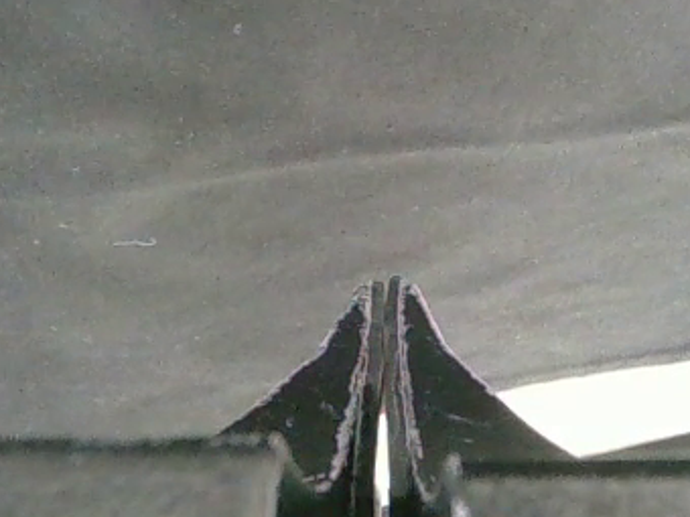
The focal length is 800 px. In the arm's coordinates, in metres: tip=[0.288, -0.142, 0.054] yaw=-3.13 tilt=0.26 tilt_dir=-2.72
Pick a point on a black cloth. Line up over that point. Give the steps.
Black cloth: at (609, 27)
Where the gripper would land: (339, 150)
Error right in the picture ~ 0.060 m
Error up in the picture ~ 0.023 m
Picture right, in the arm's axes = (cos(yaw), sin(yaw)) = (cos(-3.13), sin(-3.13)) = (-1.000, -0.012)
Picture up, in the arm's axes = (-sin(yaw), cos(yaw)) = (0.012, -1.000)
Move = error right * picture right + error up * picture up = 0.060 * (-1.000, -0.012) + 0.023 * (0.012, -1.000) = (-0.060, -0.024) m
Goal = tip + move = (0.288, -0.142) + (-0.060, -0.024) = (0.228, -0.166) m
Distance to move = sqrt((-0.060)**2 + (-0.024)**2) = 0.065 m
Lined up before moving (within 0.02 m)? 0.065 >= 0.02, so no
